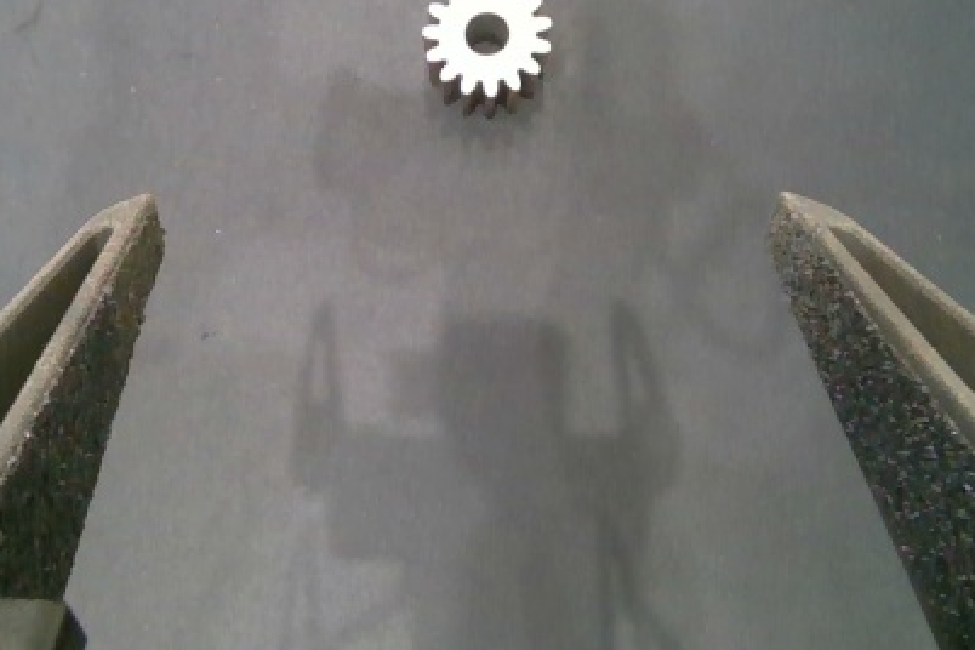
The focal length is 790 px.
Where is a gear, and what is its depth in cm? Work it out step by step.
Pixel: (486, 44)
Opposite edges: (442, 2), (530, 79)
Apparent size = √((530 − 442)² + (79 − 2)²) = 117 px
Actual size ≈ 3.8 cm
Distance from the camera = focal length × actual size ÷ apparent size = 790 × 3.8 ÷ 117 = 25.7 cm
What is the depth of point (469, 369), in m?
0.274
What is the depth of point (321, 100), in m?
0.284
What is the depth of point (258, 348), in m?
0.280
